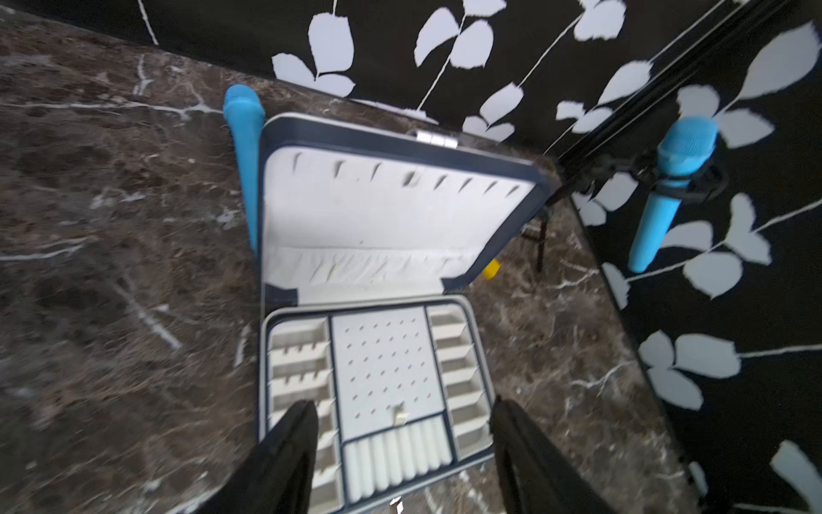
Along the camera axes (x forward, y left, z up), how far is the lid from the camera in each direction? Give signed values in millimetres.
(246, 12, 27)
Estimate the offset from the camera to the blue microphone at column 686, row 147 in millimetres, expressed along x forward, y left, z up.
(323, -319, 108)
